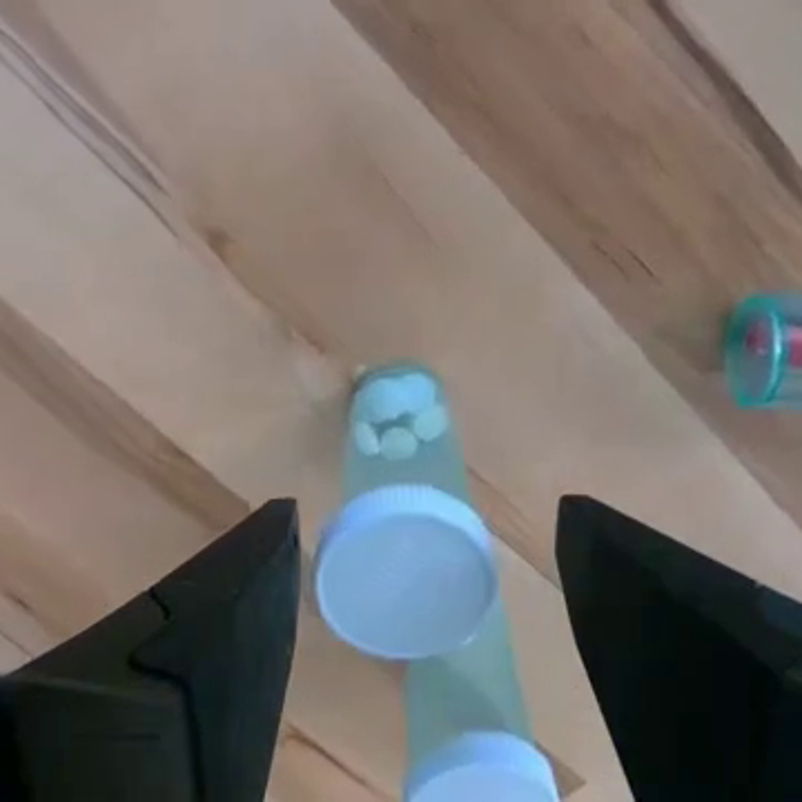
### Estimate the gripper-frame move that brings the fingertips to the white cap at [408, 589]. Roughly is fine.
1 cm left / 0 cm down / 1 cm back

